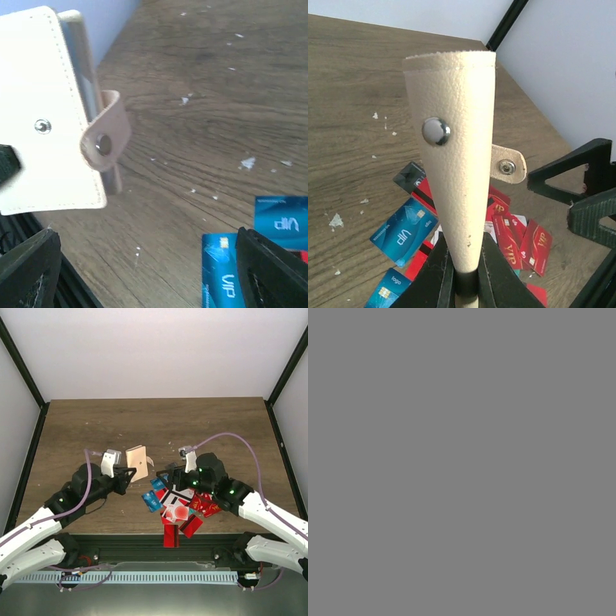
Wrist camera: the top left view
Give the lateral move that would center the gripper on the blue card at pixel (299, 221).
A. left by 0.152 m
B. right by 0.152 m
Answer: B. right by 0.152 m
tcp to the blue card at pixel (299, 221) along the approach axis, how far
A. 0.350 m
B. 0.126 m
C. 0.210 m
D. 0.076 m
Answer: B. 0.126 m
